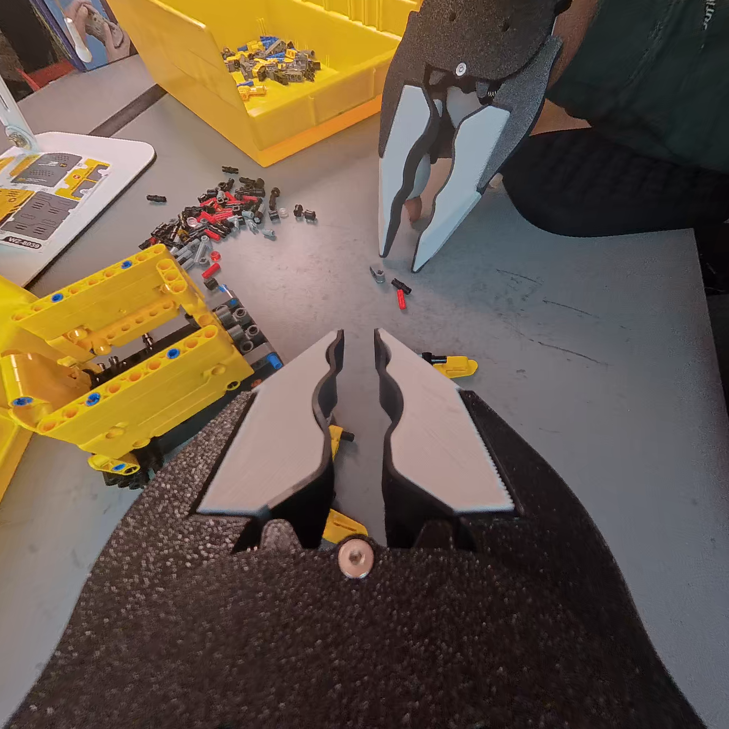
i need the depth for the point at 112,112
About 371 mm from the camera.
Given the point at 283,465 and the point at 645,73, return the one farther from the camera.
The point at 645,73 is farther.
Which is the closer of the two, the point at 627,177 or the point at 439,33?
Should be the point at 439,33.
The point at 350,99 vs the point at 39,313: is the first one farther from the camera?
yes
